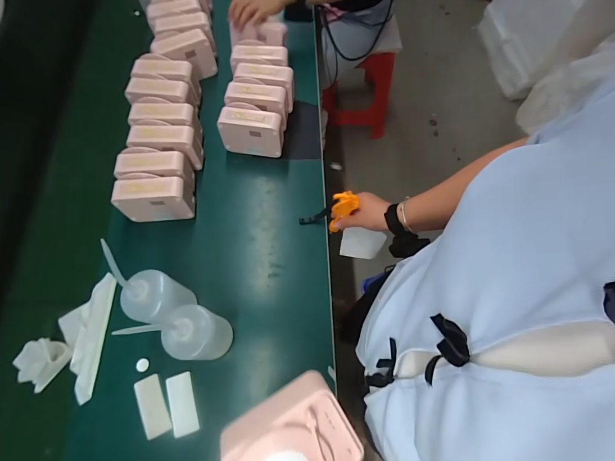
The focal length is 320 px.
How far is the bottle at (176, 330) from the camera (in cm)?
47.7
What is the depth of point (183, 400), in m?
0.532
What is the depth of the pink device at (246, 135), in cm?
70.5
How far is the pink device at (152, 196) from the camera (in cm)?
64.3
